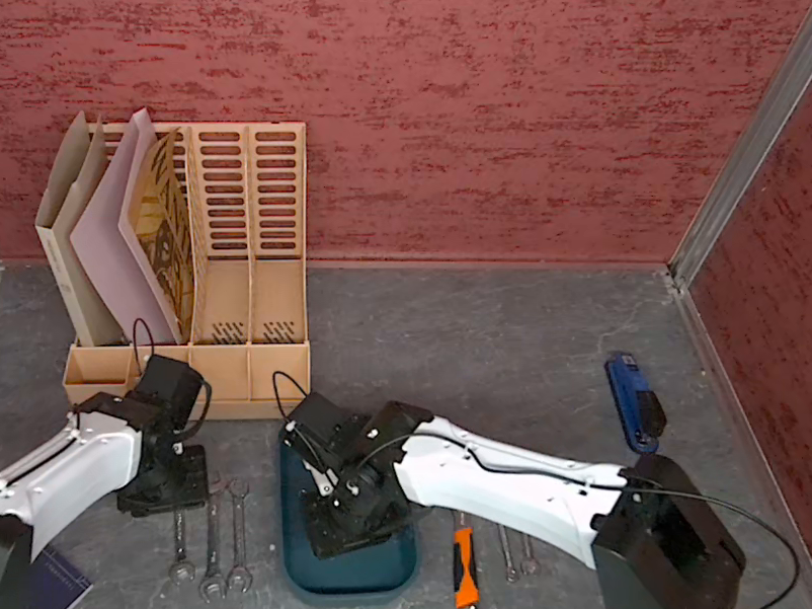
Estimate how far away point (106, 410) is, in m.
0.66
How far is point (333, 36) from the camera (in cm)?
95.1
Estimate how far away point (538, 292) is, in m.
1.20
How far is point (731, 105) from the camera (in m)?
1.04
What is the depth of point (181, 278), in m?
1.07
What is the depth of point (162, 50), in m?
0.96
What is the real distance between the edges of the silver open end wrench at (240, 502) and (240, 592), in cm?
11.2
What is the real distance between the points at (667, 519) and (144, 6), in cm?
81.2
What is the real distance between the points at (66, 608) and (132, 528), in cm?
12.2
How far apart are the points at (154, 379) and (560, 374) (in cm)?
64.2
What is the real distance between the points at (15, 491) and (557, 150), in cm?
90.9
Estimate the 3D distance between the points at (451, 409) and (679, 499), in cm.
55.9
